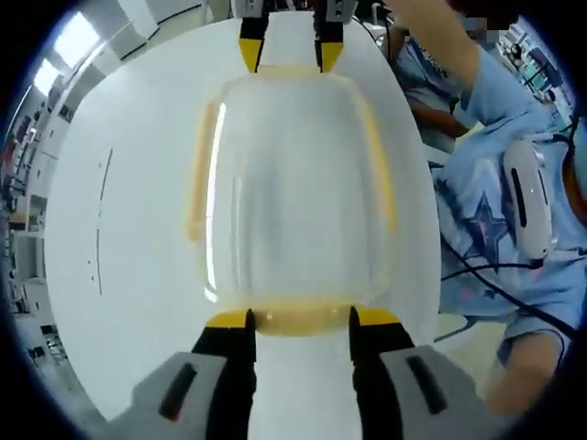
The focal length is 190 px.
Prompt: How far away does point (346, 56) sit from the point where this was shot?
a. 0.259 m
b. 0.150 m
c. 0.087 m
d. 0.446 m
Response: a.

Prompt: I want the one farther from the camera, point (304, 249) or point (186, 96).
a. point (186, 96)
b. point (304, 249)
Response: a.

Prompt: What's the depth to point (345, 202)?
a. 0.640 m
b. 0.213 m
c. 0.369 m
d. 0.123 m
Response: b.

